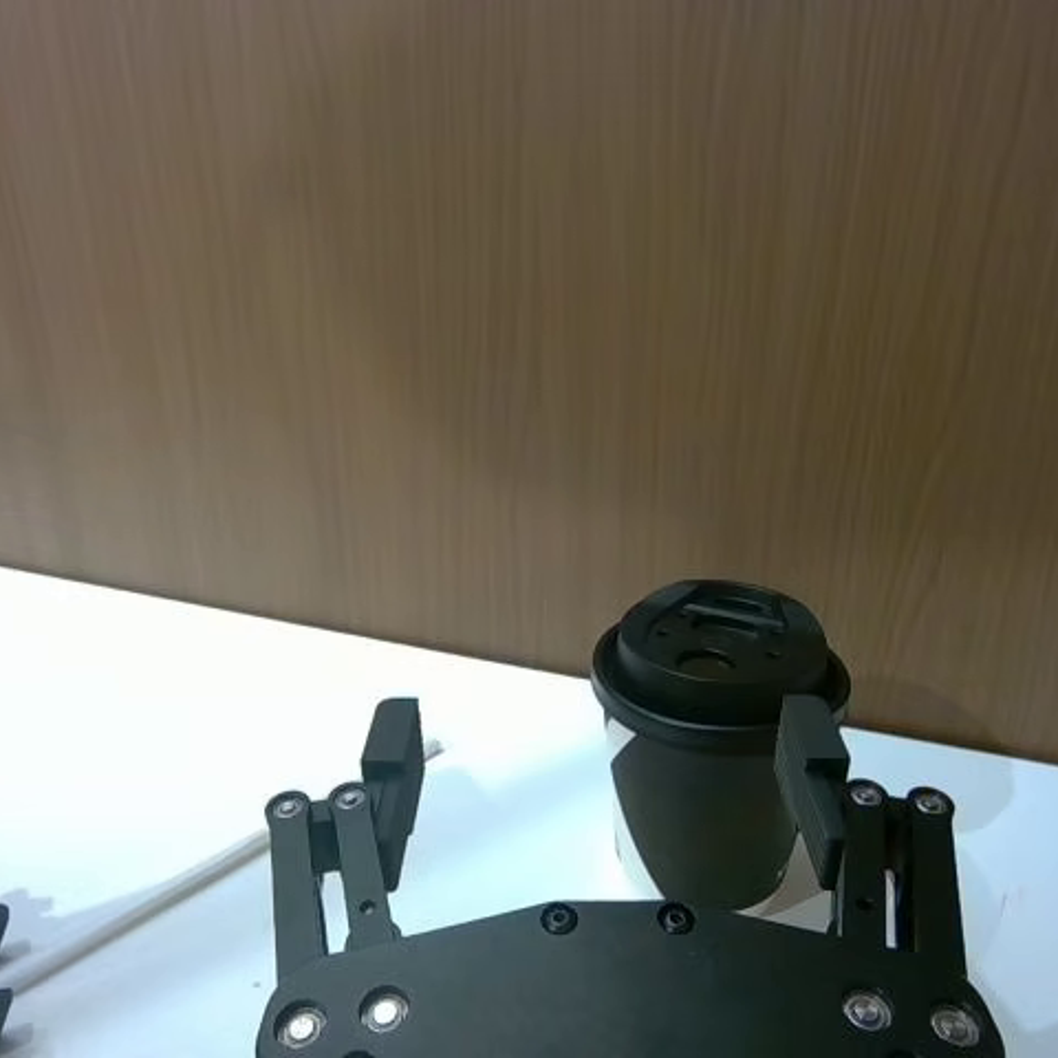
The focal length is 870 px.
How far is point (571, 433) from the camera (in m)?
0.430
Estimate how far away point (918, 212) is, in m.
0.347
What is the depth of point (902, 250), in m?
0.354
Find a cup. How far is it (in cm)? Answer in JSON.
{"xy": [706, 750], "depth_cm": 26.8}
